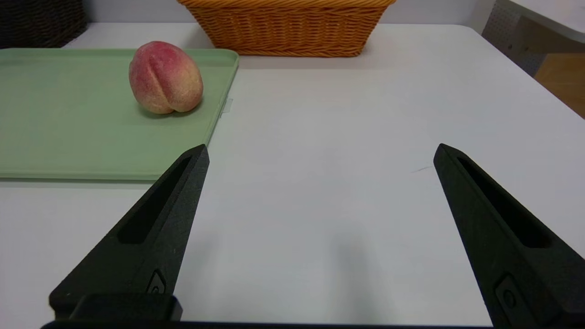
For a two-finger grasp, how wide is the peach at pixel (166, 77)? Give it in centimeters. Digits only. 7.1
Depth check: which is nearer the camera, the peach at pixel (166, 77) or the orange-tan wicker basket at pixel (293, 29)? peach
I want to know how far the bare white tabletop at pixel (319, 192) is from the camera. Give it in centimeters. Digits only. 24.9
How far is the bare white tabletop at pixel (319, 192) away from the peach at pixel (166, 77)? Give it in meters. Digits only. 0.187
